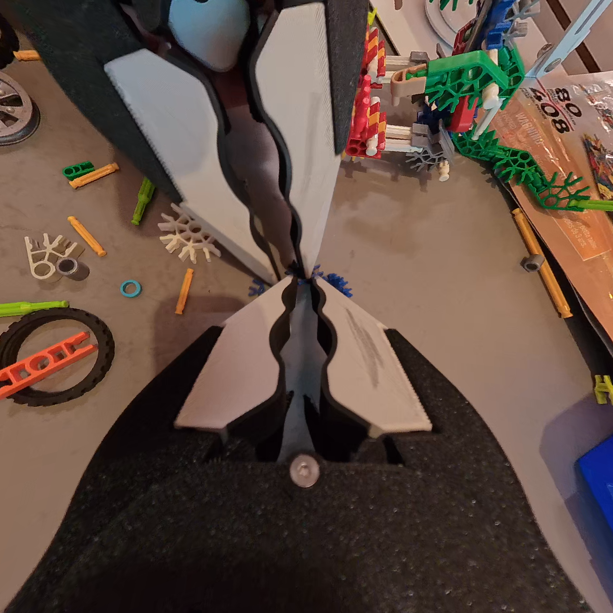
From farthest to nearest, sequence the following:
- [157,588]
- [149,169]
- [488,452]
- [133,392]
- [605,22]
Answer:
1. [605,22]
2. [133,392]
3. [149,169]
4. [488,452]
5. [157,588]

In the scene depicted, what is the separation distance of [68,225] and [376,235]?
177 millimetres

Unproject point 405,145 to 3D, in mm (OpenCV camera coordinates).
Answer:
(61, -99, 159)

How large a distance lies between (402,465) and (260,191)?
0.159m

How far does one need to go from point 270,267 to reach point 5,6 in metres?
0.228

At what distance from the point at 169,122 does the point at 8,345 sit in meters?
0.122

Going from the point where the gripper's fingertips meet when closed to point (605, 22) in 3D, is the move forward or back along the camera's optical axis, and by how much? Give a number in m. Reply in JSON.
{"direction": "forward", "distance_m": 0.130}

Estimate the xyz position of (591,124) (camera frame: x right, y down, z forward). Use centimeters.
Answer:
(25.3, -16.1, 22.8)

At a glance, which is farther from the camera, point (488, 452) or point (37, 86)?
point (37, 86)

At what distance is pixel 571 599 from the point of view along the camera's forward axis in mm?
40

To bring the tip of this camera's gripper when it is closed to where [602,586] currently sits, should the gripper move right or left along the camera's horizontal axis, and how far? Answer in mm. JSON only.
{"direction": "right", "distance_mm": 173}

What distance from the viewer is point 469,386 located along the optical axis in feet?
0.531

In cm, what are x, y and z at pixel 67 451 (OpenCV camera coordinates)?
(-10.8, 6.6, 11.6)

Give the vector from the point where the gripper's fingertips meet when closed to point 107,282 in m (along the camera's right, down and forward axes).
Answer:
(-0.105, 0.002, -0.018)

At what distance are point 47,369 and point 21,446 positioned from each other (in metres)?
0.036

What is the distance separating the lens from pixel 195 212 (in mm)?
104

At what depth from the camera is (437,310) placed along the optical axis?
16.9 centimetres

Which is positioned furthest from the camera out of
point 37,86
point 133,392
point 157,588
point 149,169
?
point 37,86

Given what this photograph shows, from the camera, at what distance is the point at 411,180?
0.187m

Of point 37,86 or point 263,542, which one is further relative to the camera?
point 37,86

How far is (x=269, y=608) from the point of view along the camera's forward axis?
36mm

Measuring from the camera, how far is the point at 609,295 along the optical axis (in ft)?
0.575

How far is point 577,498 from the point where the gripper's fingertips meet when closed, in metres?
0.214

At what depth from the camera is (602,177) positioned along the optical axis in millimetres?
211

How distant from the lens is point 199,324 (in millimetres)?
139

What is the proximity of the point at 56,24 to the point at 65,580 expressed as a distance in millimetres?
121

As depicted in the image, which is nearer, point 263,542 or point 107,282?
point 263,542
